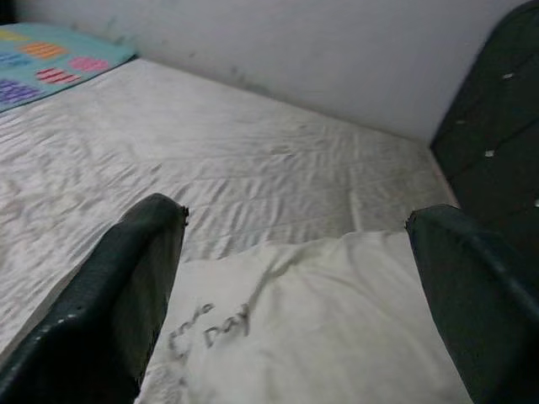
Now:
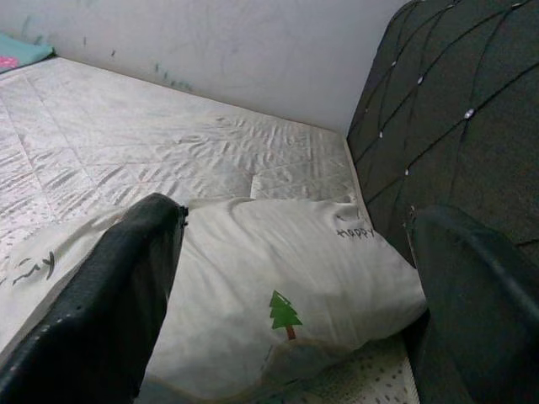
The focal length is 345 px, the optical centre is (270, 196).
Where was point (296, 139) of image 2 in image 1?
[381, 150]
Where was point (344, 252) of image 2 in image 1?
hidden
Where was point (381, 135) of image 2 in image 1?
[489, 153]
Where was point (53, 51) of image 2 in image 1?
[135, 53]
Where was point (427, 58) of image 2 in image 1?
out of view
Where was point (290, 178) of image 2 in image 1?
[386, 196]
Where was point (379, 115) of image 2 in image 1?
[484, 132]
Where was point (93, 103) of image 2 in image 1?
[182, 108]
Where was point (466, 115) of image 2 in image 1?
out of view
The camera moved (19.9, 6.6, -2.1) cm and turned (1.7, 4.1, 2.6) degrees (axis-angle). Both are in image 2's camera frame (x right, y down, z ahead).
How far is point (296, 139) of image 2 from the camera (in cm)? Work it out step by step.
Same point in image 1: (381, 150)
Lens distortion: small
Corrected for the turn = (381, 150) rotated by (-1.7, -4.1, -2.6) degrees = (352, 157)
Parallax in x = 352 - 296 = 56 px
Pixels from centre = 352 - 270 = 82 px
Depth = (focal length * move right - pixels from centre * move ahead) / parallax = (345 * 19.9 - 82 * (-2.1)) / 56 = (6865.5 - (-172.2)) / 56 = 7037.7 / 56 = 125.7 cm
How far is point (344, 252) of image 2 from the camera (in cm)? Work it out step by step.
Same point in image 1: hidden, so can't triangulate
Estimated depth: about 50.8 cm
